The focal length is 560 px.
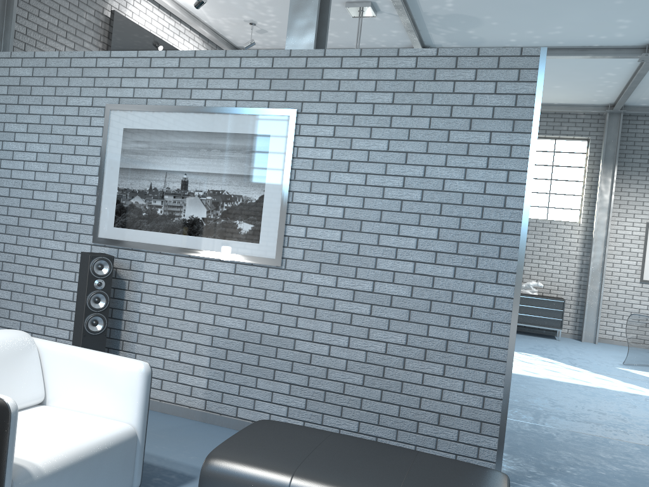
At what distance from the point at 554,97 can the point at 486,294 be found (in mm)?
7298

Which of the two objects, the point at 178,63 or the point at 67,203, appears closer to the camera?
the point at 178,63

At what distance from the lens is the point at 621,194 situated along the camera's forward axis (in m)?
9.55

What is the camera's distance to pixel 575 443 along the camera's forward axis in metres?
4.13

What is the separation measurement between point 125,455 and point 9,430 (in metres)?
0.68

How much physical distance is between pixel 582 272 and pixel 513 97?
7.48m

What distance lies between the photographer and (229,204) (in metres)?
3.73

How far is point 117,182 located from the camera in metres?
4.02

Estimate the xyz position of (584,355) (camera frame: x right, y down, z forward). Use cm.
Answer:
(374, 161, 810)

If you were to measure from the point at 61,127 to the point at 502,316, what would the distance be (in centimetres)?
340

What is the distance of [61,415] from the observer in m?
2.60

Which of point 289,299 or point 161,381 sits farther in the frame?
point 161,381

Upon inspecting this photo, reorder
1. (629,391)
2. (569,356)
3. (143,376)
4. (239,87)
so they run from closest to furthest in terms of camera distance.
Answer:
(143,376) → (239,87) → (629,391) → (569,356)

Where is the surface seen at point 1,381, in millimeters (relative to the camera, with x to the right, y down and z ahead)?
(-1461, 624, 2543)

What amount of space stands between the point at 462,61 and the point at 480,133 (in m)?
0.44

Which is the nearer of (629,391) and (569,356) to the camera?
(629,391)

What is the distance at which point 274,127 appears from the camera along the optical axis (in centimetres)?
364

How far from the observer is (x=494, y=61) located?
322 centimetres

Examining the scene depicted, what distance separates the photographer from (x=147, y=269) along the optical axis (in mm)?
3939

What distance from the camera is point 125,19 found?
6.20 m

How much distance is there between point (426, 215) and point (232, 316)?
143cm

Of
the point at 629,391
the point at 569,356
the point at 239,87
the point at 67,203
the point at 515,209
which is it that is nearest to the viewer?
the point at 515,209

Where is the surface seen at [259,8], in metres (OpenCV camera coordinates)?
(-0.79, -2.86, 6.85)
